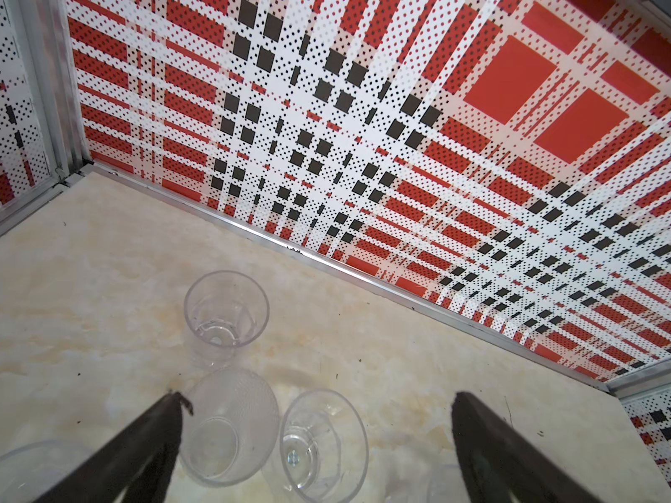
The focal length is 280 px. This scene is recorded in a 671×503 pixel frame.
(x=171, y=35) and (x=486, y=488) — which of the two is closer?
(x=486, y=488)

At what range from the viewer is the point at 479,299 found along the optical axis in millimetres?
624

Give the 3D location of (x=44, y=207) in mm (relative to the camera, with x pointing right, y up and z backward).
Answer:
(-380, 54, -342)

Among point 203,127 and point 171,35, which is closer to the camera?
point 171,35

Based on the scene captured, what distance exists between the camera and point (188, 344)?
32.6 centimetres

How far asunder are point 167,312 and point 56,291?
0.115 meters

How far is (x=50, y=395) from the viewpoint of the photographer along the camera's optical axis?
0.244m

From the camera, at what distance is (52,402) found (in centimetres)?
24.1

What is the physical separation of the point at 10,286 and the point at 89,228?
0.101m

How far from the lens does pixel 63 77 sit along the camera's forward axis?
34.6 centimetres

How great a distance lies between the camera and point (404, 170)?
0.440m

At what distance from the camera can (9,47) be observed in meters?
0.300

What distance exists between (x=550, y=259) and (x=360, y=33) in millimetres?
480

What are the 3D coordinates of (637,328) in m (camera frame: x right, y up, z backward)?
(0.605, -0.146, -0.614)

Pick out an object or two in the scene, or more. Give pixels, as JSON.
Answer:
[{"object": "stemmed-looking clear glass", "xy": [323, 444]}, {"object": "textured clear glass", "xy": [232, 426]}]

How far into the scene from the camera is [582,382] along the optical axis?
67.9cm

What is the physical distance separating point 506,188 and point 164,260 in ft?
1.675

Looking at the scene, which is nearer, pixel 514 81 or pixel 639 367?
pixel 514 81
